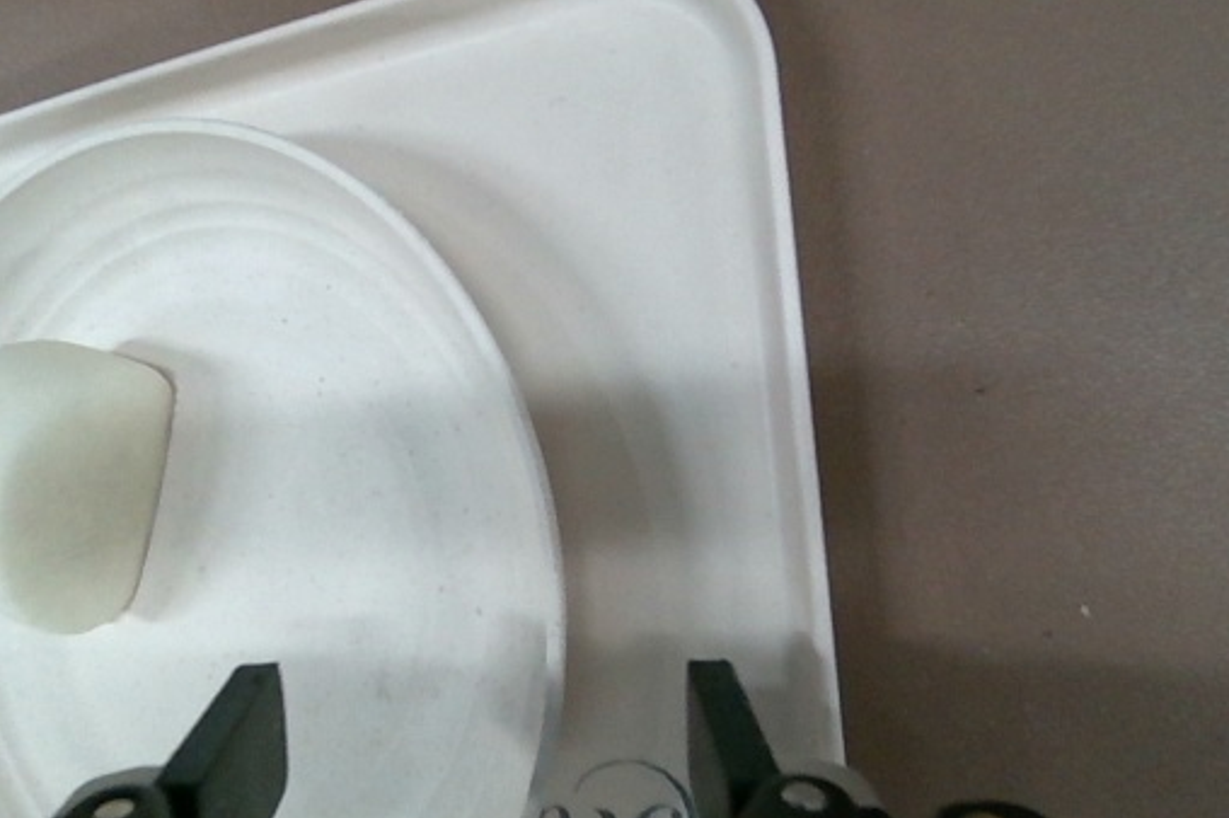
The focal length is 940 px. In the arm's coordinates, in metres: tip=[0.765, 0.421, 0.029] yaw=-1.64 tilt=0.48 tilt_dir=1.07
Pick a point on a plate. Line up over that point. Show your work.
Plate: pixel (354, 533)
Spot straight below the gripper: (539, 667)
Gap right in the image: about -0.044 m
Gap up in the image: about 0.025 m
Image right, in the arm's axes = (cos(yaw), sin(yaw)) = (cos(-1.64), sin(-1.64)) = (-0.069, -0.998)
Image up, in the arm's axes = (-sin(yaw), cos(yaw)) = (0.998, -0.069)
Move = gap right * image right + gap up * image up = -0.044 * (-0.069, -0.998) + 0.025 * (0.998, -0.069) = (0.028, 0.042) m
Target = tip + move = (0.765, 0.421) + (0.028, 0.042) = (0.793, 0.463) m
Length of the move = sqrt(0.028^2 + 0.042^2) = 0.050 m
Already lined up (within 0.02 m)? 0.050 >= 0.02, so no
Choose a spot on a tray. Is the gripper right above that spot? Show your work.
Tray: pixel (564, 110)
Spot straight below the gripper: (539, 667)
Gap right in the image: about 0.008 m
Gap up in the image: about 0.111 m
Image right, in the arm's axes = (cos(yaw), sin(yaw)) = (cos(-1.64), sin(-1.64)) = (-0.069, -0.998)
Image up, in the arm's axes = (-sin(yaw), cos(yaw)) = (0.998, -0.069)
Move = gap right * image right + gap up * image up = 0.008 * (-0.069, -0.998) + 0.111 * (0.998, -0.069) = (0.110, -0.016) m
Target = tip + move = (0.765, 0.421) + (0.110, -0.016) = (0.875, 0.405) m
Length of the move = sqrt(0.110^2 + (-0.016)^2) = 0.111 m
Lined up (within 0.02 m)? 0.111 >= 0.02, so no
